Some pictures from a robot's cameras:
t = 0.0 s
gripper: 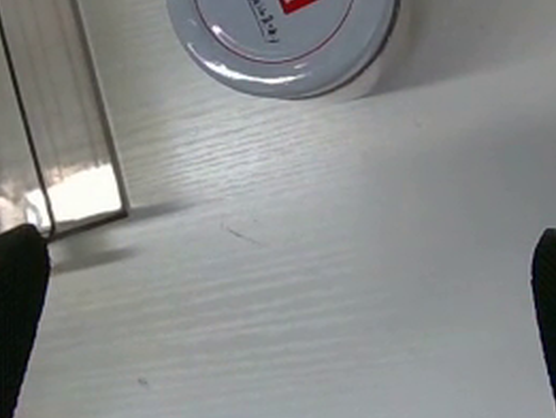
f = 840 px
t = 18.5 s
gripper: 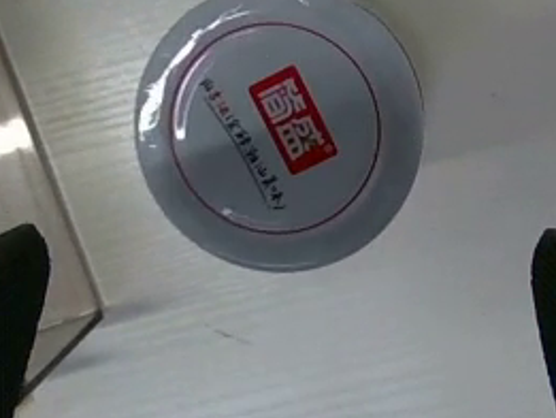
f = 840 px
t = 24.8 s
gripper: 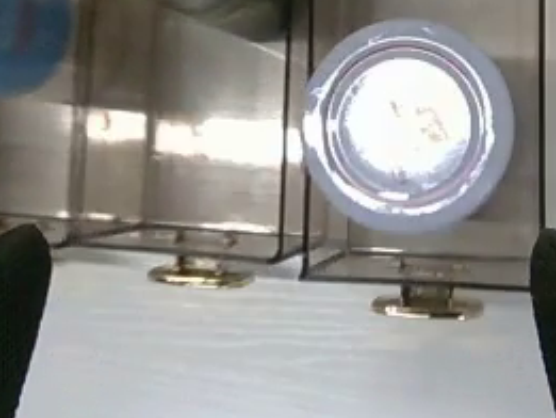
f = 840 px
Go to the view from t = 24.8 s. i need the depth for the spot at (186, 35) Looks like 35.5 centimeters.
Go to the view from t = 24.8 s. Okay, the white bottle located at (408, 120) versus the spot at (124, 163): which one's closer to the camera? Looks like the white bottle located at (408, 120).
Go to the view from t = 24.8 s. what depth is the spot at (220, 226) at It's roughly 35.5 centimeters from the lens.
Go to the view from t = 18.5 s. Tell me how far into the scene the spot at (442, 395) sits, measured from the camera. Around 28.1 centimeters.
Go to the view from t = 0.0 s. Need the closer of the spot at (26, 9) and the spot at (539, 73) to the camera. the spot at (539, 73)
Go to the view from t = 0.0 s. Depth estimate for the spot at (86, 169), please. About 33.6 centimeters.
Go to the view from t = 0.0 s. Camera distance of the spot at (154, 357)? Roughly 33.9 centimeters.
